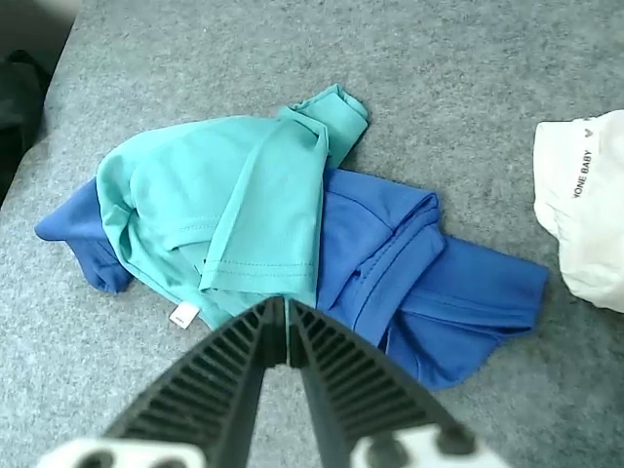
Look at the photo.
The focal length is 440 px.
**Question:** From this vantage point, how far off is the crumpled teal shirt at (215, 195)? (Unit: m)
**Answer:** 0.289 m

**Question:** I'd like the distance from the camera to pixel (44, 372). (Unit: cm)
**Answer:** 35.3 cm

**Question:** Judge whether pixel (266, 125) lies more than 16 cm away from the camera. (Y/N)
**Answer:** Y

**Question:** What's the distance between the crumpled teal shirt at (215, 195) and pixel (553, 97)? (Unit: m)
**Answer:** 0.227 m

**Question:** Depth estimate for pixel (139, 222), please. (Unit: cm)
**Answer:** 32.0 cm

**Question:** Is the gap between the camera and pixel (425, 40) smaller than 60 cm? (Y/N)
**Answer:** Y

